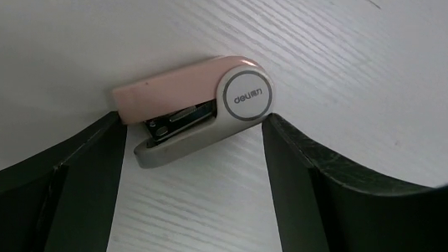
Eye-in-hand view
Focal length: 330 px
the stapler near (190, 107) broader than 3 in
no
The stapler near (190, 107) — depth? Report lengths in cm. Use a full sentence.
From the lens, the stapler near (190, 107) is about 14.5 cm away.
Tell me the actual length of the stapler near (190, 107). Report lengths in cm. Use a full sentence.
The physical length of the stapler near (190, 107) comes to roughly 6.0 cm.
